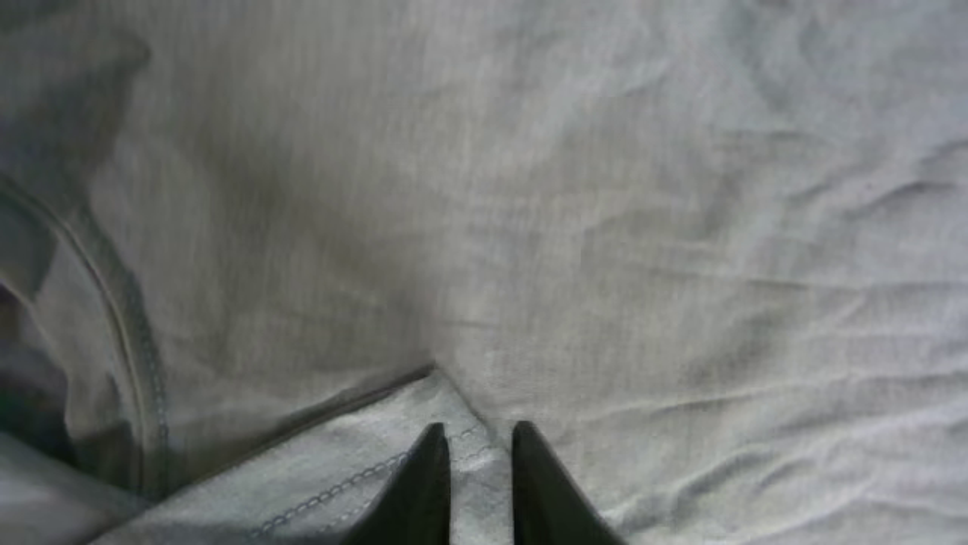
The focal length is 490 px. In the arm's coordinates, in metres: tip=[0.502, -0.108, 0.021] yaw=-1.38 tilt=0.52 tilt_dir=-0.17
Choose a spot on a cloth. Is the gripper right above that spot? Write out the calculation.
Cloth: at (610, 203)
Where the gripper would land: (460, 415)
Gap right in the image ≈ 0.038 m
Gap up in the image ≈ 0.053 m
Image right, in the arm's axes = (cos(yaw), sin(yaw)) = (cos(-1.38), sin(-1.38)) = (0.190, -0.982)
Image up, in the arm's axes = (-sin(yaw), cos(yaw)) = (0.982, 0.190)
Move = gap right * image right + gap up * image up = 0.038 * (0.190, -0.982) + 0.053 * (0.982, 0.190) = (0.059, -0.027) m
New position = tip + move = (0.502, -0.108) + (0.059, -0.027) = (0.561, -0.135) m
Distance to move = sqrt(0.059^2 + (-0.027)^2) = 0.065 m
Lined up (within 0.02 m)? 0.065 >= 0.02, so no
